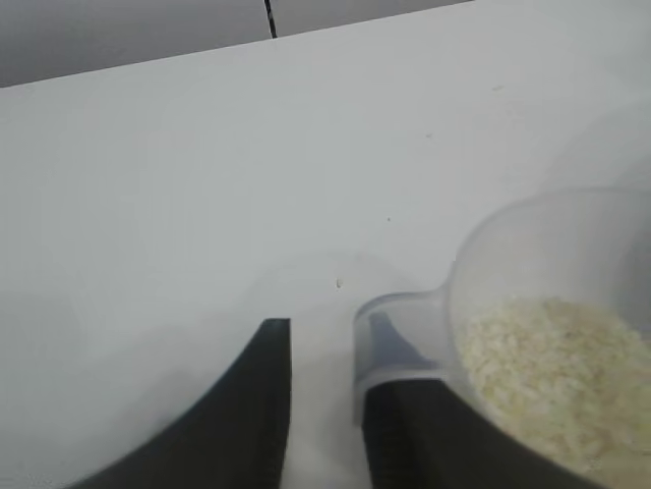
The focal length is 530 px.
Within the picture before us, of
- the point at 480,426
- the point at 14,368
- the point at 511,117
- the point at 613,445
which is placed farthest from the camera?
the point at 511,117

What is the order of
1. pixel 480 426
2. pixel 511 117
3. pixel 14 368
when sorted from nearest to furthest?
pixel 480 426
pixel 14 368
pixel 511 117

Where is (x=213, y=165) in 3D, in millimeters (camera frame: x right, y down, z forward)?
(-62, -34, 276)

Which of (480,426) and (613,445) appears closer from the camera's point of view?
(480,426)

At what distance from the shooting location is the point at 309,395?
6.99 inches

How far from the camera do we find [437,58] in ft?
1.048

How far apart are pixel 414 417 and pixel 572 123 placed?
0.723 feet

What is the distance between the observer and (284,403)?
108mm

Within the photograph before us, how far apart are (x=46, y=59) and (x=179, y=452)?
17.88 inches

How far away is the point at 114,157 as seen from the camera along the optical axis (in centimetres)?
29.5

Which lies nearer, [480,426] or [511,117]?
[480,426]

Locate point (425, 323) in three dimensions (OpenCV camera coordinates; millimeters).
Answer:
(35, 34, 194)

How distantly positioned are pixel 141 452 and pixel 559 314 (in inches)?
6.37

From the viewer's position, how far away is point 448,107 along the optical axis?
0.282 m

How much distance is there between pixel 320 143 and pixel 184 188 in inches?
2.90

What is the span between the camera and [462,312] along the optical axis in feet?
0.647

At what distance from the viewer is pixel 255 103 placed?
0.311 m

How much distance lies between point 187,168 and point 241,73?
9.2 centimetres

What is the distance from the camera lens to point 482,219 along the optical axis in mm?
223

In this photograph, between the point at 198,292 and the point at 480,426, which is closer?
the point at 480,426

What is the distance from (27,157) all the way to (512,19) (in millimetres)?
308

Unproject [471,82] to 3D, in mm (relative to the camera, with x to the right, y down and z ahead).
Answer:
(78, -84, 296)

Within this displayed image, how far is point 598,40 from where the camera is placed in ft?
1.012
